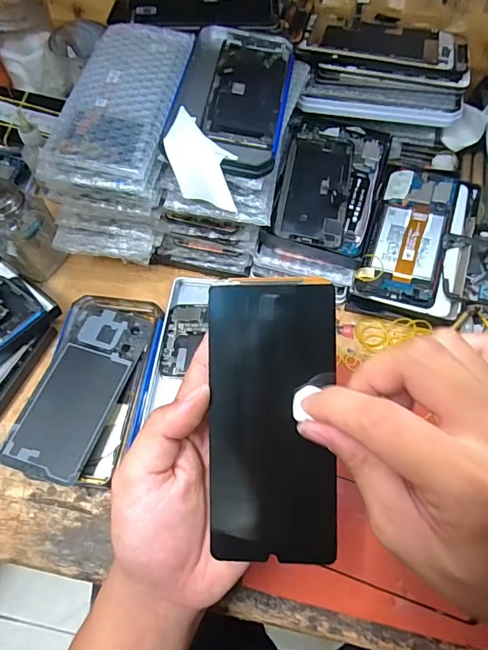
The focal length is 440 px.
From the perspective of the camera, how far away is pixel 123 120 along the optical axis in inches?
14.17

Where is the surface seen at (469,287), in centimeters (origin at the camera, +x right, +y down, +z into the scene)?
(22.9, -3.8, 45.1)

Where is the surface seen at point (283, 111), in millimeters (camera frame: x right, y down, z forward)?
(34, -184, 383)

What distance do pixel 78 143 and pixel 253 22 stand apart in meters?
0.223

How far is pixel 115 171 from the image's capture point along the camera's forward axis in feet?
1.142

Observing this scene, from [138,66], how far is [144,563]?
1.267ft

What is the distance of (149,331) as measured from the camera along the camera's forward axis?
0.427 metres

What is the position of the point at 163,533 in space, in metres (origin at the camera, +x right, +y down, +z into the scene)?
(-0.041, 0.105, 0.225)

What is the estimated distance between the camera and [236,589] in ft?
1.113

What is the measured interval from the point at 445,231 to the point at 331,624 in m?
0.361

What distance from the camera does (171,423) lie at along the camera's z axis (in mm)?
229

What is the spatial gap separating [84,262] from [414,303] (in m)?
0.342

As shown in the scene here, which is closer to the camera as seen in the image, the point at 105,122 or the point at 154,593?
the point at 154,593

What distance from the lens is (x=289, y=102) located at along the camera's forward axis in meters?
0.401

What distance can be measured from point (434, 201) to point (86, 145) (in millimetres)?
338

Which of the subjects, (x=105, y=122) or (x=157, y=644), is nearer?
(x=157, y=644)

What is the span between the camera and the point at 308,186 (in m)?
0.443

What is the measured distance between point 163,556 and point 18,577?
981mm

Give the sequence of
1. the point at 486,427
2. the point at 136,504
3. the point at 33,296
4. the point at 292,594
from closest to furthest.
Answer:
the point at 486,427 → the point at 136,504 → the point at 292,594 → the point at 33,296

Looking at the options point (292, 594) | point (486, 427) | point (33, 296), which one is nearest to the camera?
point (486, 427)

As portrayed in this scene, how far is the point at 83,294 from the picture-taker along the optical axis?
45.7cm

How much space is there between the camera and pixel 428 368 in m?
0.184

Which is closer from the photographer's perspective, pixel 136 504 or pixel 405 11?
pixel 136 504
